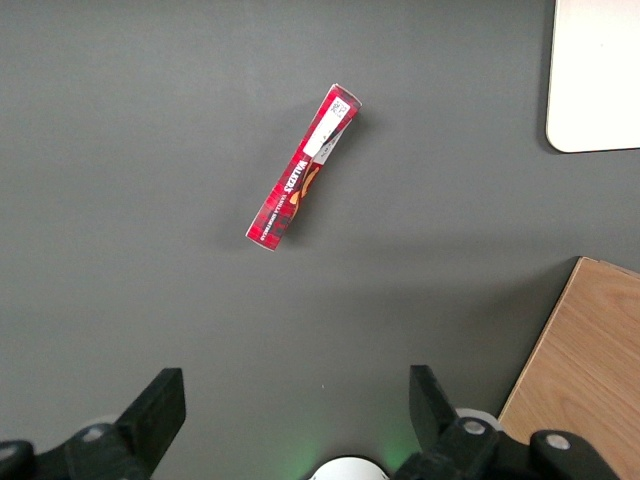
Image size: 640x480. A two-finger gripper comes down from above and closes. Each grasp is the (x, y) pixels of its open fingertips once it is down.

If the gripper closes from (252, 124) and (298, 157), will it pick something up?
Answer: No

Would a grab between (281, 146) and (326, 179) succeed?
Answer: Yes

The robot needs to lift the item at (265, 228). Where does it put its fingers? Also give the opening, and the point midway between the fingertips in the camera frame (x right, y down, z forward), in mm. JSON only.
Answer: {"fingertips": [[282, 159], [317, 181]], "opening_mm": 51, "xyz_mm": [-28, -93, 483]}

